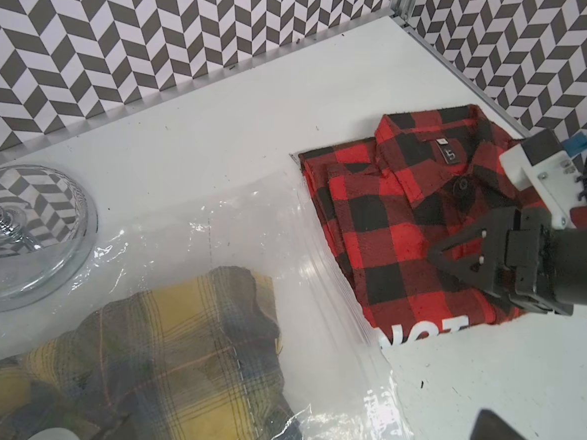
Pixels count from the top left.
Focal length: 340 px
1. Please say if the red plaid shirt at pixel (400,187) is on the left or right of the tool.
right
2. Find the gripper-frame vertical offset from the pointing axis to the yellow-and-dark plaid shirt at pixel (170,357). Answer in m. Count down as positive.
0.104
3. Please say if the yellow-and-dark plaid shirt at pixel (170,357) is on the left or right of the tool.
left
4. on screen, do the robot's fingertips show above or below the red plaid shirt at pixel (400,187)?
Below.
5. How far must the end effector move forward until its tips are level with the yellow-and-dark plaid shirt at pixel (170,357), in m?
0.111
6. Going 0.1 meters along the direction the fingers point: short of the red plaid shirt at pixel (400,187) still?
Yes.
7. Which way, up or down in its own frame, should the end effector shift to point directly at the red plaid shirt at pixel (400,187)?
down
